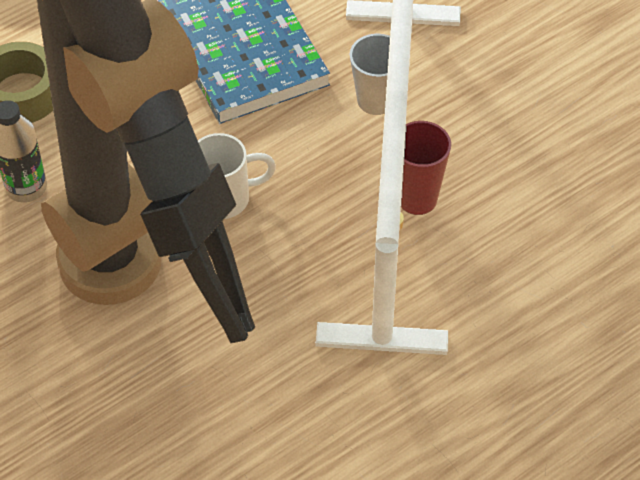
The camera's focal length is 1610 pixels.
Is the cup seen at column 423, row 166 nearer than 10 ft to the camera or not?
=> yes
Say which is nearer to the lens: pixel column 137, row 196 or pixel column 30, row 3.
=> pixel column 137, row 196
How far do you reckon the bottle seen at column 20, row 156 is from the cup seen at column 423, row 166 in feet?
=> 1.7 ft
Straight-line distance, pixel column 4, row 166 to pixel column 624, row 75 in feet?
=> 2.8 ft
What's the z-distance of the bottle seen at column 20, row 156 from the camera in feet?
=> 6.6 ft
